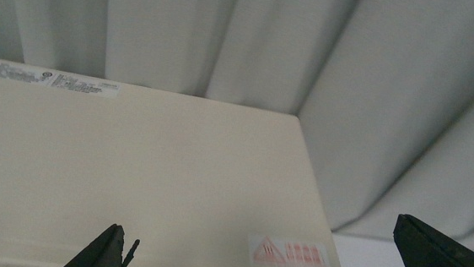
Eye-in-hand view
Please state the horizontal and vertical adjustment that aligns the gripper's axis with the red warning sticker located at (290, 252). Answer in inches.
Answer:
1.5 to the right, 3.9 down
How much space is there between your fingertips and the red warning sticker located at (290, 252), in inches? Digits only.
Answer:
5.3
